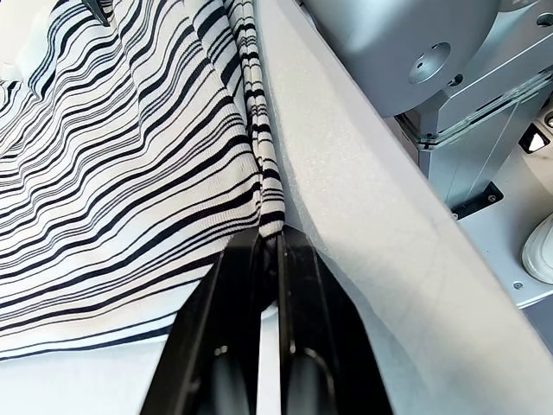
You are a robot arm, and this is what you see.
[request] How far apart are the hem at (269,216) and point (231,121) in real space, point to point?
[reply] Around 0.055 meters.
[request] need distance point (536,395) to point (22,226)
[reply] Around 0.335 meters.
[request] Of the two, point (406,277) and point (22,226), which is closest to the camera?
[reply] Point (406,277).
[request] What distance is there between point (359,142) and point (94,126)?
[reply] Around 0.197 meters.
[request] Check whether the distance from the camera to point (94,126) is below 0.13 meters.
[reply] No.
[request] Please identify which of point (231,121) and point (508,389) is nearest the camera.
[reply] Point (508,389).
